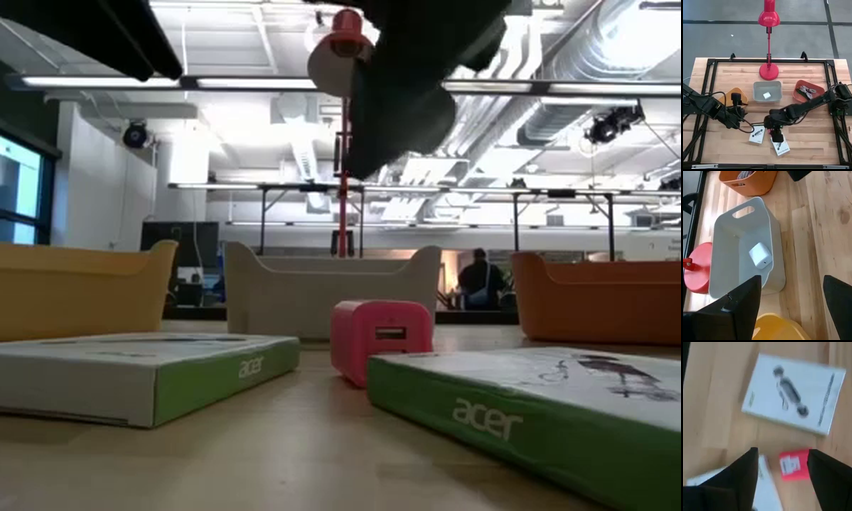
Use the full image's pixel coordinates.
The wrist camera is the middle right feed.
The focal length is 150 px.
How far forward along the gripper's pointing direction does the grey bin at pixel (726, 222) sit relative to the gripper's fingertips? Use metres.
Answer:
Something like 0.282 metres.
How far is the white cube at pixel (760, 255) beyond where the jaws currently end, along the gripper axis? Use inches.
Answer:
It's 8.6 inches.
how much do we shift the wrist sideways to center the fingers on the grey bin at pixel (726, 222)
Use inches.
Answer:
Around 5.7 inches left.
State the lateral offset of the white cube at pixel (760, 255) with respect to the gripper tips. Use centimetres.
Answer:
Around 5.7 centimetres left.
